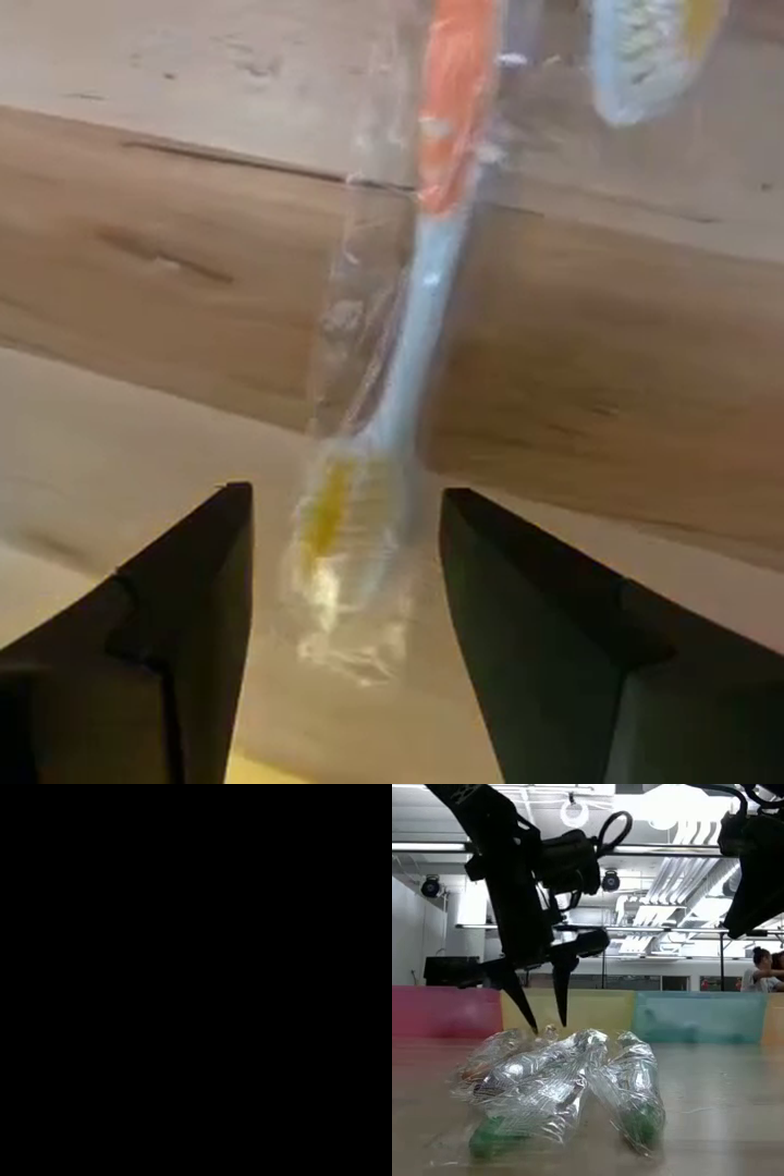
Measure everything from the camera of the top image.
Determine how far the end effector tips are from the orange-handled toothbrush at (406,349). 28 mm
